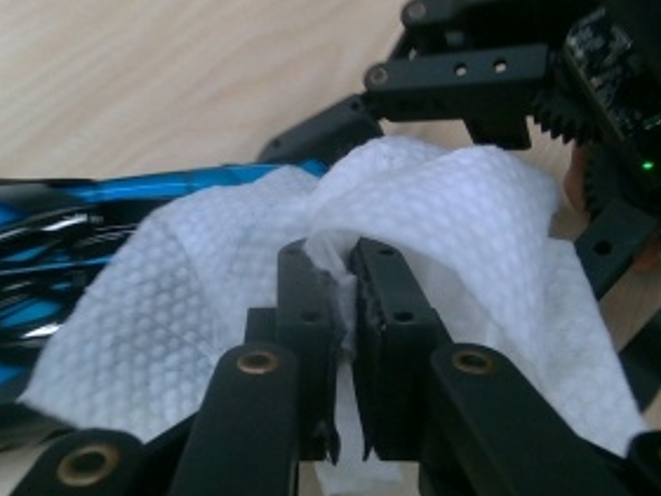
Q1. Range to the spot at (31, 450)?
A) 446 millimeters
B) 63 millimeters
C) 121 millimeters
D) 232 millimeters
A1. C)

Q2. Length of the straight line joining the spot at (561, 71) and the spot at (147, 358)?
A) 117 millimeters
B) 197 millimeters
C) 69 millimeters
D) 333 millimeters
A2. A)

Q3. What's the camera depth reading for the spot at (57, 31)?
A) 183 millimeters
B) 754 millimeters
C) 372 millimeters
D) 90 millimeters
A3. A)

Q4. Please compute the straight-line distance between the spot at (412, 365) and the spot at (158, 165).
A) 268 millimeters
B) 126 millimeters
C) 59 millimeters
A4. B)

